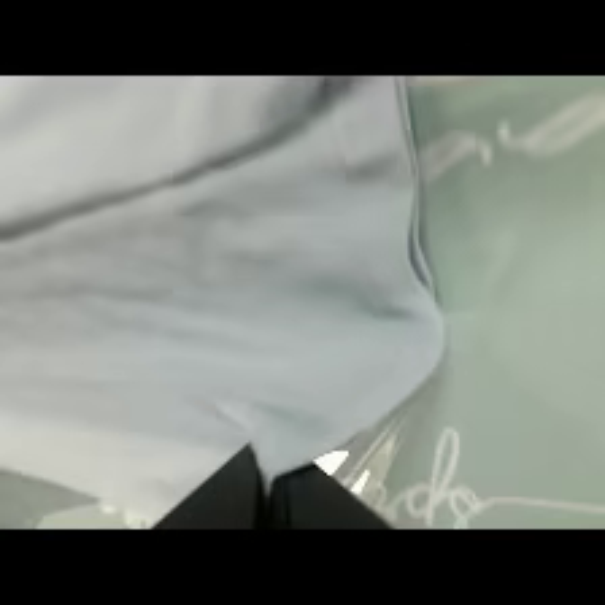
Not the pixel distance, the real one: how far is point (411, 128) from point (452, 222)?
3.3 centimeters
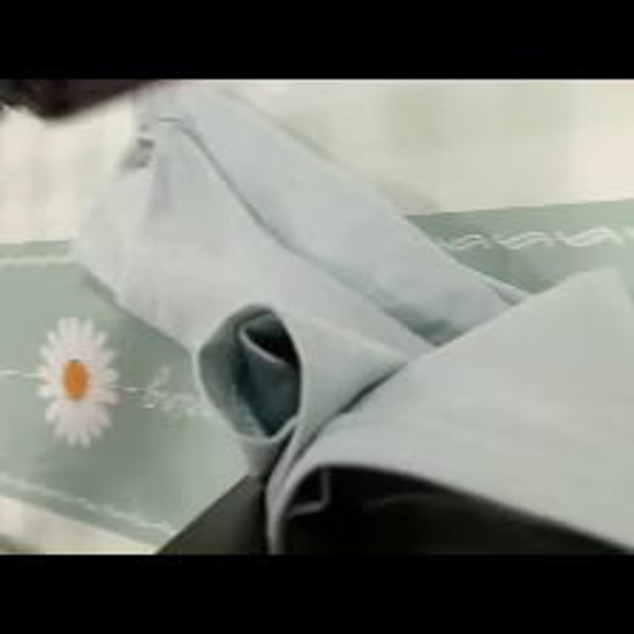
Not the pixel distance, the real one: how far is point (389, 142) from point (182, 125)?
17.1 centimeters
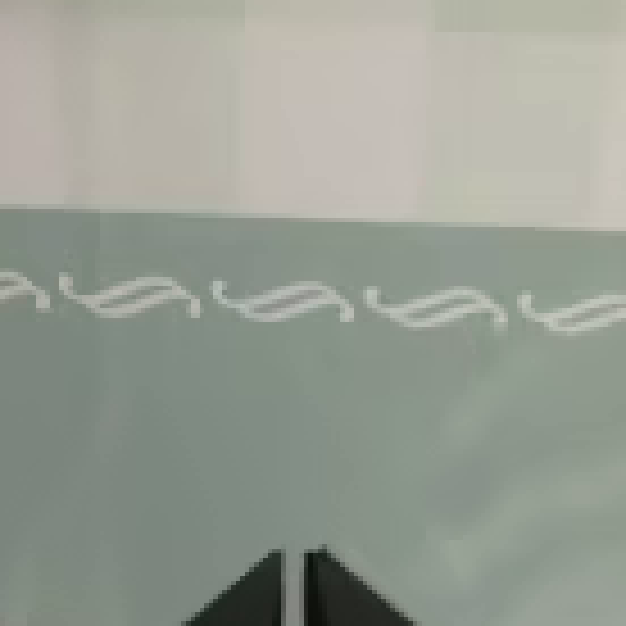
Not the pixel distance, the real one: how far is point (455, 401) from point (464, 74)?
8.2 centimeters
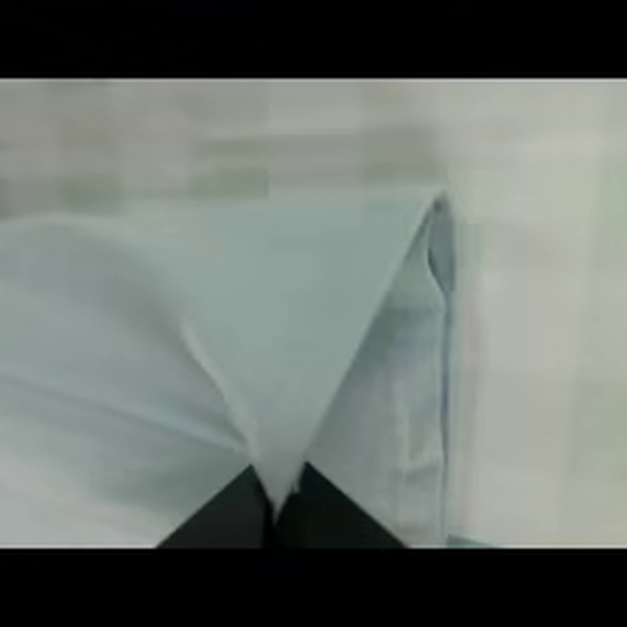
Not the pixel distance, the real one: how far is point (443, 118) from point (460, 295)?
6.6 centimeters
